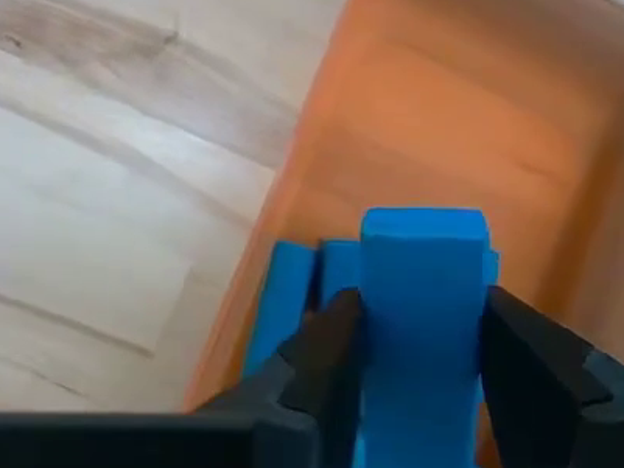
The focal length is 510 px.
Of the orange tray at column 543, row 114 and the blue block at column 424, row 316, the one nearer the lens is the blue block.
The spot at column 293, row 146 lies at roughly 7.7 inches from the camera.
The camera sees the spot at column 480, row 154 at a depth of 8.0 inches.
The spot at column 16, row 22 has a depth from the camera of 7.3 inches.
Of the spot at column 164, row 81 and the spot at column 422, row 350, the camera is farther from the spot at column 164, row 81.
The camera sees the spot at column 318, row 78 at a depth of 7.7 inches.
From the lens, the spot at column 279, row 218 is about 7.7 inches away.
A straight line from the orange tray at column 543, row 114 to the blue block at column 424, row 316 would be 5.9 inches long.
